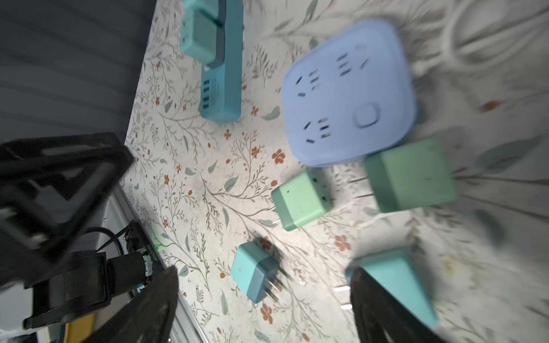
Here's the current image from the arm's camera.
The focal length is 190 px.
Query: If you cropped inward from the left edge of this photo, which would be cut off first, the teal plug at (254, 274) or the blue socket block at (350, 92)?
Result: the teal plug
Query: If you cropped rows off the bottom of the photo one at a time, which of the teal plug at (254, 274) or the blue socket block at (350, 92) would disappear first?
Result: the teal plug
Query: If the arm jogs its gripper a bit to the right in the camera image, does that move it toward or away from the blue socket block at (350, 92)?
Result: toward
